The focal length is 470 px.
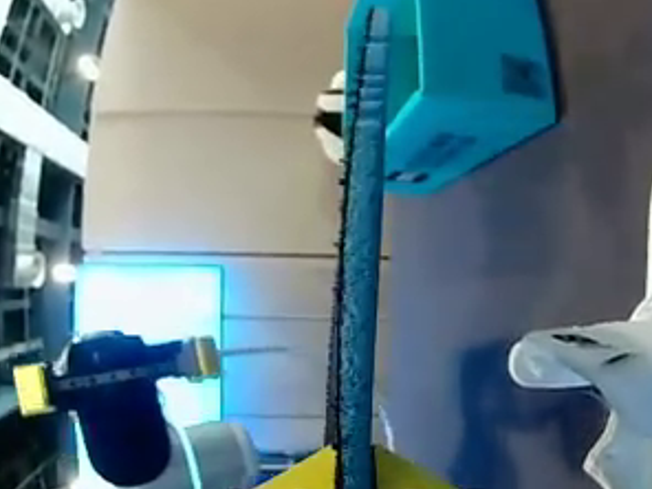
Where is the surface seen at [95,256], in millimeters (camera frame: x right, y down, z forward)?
(-1038, 40, 1911)

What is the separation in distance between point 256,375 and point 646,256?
1.869m

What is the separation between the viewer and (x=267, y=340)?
1.987 metres

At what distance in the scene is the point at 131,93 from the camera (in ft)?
6.425

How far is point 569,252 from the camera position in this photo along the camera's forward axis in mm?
377

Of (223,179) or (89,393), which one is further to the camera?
(223,179)

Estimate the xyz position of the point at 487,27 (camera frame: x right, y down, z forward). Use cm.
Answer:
(15.0, -21.0, 38.9)

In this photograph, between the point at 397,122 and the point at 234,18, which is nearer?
the point at 397,122

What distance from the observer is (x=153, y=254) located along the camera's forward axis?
194.3 centimetres

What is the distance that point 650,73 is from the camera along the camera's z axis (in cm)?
26.7

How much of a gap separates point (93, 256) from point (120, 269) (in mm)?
254

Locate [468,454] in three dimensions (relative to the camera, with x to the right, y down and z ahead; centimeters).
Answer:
(18.5, 27.6, 54.5)

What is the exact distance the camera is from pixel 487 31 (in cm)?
38.8

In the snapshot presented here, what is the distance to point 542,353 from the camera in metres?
0.152

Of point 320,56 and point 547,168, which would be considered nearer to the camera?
point 547,168

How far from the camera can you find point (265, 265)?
6.601 ft

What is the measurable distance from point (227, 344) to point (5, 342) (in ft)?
15.485

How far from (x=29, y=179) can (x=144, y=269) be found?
151.57 inches

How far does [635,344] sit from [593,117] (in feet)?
0.913

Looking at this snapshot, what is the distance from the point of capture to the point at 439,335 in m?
0.674

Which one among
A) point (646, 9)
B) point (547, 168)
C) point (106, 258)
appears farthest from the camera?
point (106, 258)

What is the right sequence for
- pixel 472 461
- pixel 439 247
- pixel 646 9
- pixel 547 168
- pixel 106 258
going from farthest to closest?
1. pixel 106 258
2. pixel 439 247
3. pixel 472 461
4. pixel 547 168
5. pixel 646 9

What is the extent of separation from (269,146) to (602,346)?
1.992 meters
